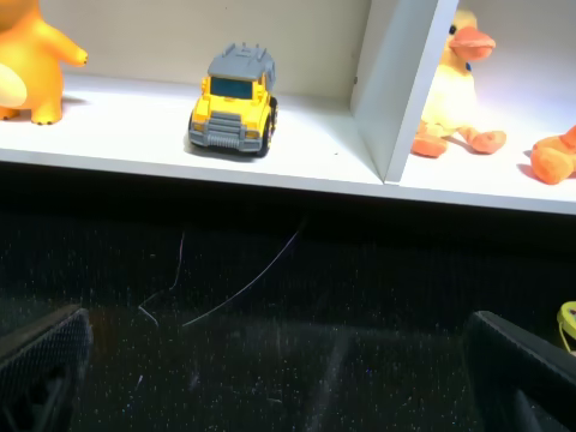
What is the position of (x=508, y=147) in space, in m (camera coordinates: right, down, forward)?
(0.214, -0.067, 0.398)

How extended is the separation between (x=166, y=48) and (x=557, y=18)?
1.268ft

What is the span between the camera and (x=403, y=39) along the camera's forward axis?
0.978 feet

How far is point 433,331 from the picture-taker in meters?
0.313

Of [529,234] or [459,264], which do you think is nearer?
[459,264]

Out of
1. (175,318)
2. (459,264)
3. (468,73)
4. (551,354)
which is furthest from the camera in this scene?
(459,264)

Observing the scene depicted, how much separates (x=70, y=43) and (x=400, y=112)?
26.8 centimetres

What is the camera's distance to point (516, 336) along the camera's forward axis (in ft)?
0.276

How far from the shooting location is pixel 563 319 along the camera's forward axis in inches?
13.06

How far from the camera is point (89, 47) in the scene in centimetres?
41.6

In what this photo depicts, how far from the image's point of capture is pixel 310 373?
265 mm

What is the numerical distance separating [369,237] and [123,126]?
10.24 inches

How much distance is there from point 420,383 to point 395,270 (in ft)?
0.379

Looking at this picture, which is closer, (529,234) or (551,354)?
(551,354)

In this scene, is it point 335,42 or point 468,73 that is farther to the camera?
point 335,42

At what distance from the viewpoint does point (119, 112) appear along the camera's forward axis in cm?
35.6

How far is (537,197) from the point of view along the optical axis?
0.316 metres

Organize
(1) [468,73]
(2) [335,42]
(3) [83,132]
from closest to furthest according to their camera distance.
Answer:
(3) [83,132], (1) [468,73], (2) [335,42]

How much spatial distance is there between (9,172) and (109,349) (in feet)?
0.968

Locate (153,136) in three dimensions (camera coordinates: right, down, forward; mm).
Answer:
(-115, -68, 323)

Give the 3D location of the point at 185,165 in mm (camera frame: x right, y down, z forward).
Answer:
(-78, -39, 289)

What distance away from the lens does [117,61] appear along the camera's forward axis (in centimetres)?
42.7

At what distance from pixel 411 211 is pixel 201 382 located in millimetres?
311
